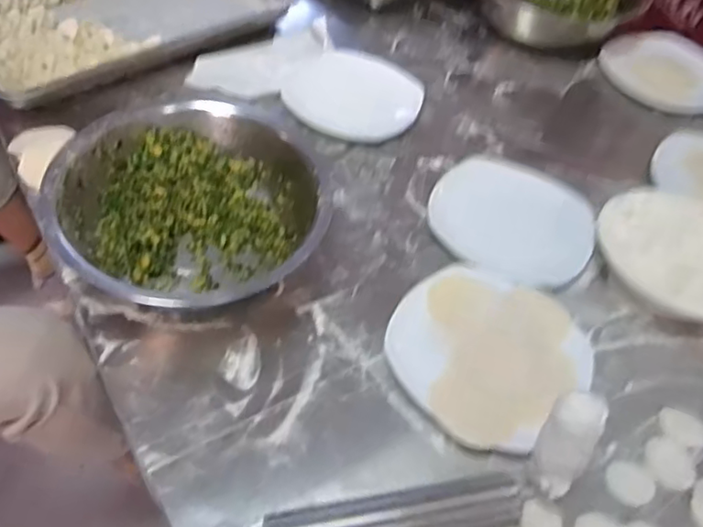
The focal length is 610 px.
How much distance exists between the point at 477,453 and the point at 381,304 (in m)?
0.170

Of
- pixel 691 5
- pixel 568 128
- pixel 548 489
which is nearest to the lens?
pixel 548 489

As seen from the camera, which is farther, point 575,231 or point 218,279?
point 575,231

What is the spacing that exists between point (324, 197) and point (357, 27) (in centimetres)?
51.9

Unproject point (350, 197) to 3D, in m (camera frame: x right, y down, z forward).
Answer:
(-0.004, -0.082, 0.748)

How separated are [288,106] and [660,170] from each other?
19.81 inches

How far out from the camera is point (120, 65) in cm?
80.7

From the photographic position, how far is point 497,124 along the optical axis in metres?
0.897

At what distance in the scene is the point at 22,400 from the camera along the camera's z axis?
0.556 m

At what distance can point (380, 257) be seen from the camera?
0.696 metres

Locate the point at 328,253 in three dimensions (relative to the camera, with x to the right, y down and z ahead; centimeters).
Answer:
(-2.9, -1.3, 68.5)

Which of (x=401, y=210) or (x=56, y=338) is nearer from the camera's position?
(x=56, y=338)

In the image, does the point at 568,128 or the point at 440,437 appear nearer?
the point at 440,437

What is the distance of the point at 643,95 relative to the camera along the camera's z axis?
1024mm

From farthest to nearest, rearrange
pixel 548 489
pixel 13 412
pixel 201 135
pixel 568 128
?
pixel 568 128 > pixel 201 135 > pixel 13 412 > pixel 548 489

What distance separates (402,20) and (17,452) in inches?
41.58

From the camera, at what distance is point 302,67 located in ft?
2.912

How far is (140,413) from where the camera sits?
539mm

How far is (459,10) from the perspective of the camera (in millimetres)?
1073

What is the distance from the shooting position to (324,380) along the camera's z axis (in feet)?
1.927

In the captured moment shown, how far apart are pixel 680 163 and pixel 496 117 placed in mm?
245

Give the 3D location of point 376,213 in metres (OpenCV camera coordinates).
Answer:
(0.026, -0.063, 0.741)

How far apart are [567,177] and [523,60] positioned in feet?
0.906
